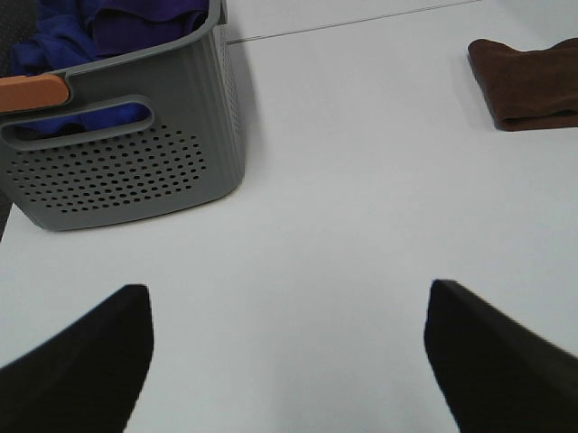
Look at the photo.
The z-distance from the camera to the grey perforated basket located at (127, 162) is 410 mm.
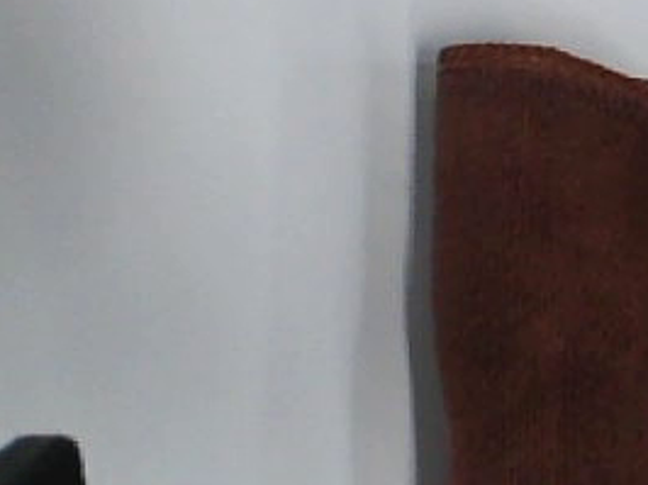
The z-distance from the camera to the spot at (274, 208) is 227 mm.
